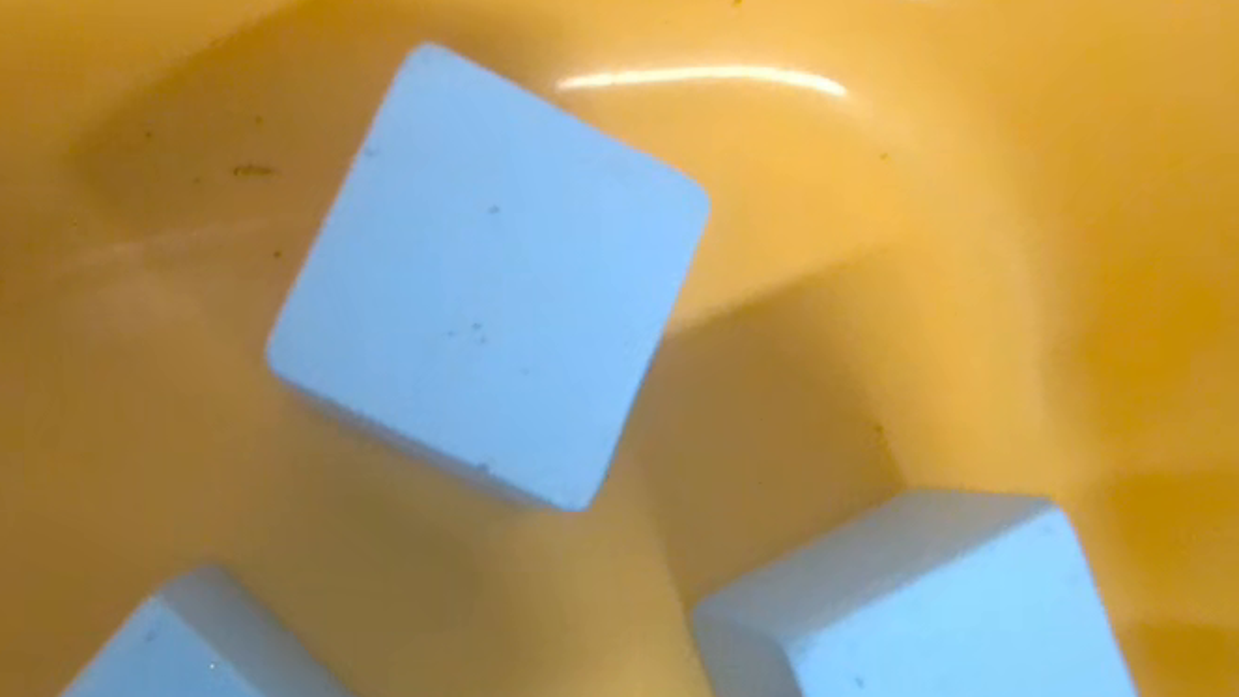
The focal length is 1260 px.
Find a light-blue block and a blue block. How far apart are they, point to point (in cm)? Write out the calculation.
Light-blue block: pixel (479, 305), depth ≈ 10.5 cm
Blue block: pixel (914, 656), depth ≈ 11.0 cm
Gap across the image ≈ 4.7 cm
Depth gap = 11.0 - 10.5 = 0.5 cm
Straight-line distance = √(gap across the image² + depth gap²) = √(4.7² + 0.5²) = 4.7 cm
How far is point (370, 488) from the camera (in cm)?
13.0
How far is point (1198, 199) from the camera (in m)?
0.121
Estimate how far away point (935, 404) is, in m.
0.144
